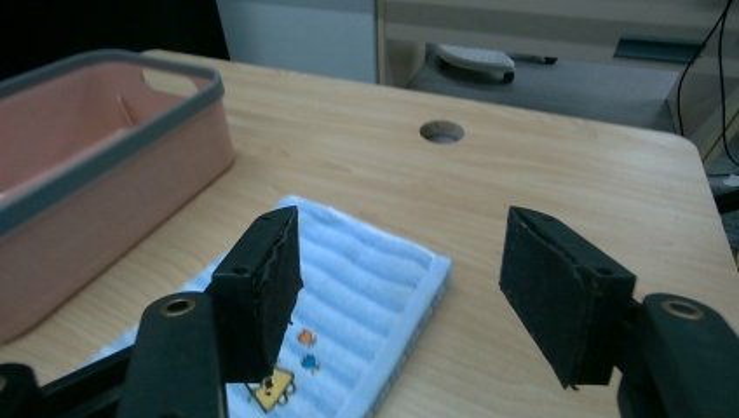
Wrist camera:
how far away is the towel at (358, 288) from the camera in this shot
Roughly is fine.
25 centimeters.
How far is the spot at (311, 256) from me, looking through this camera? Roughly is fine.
27 centimeters.
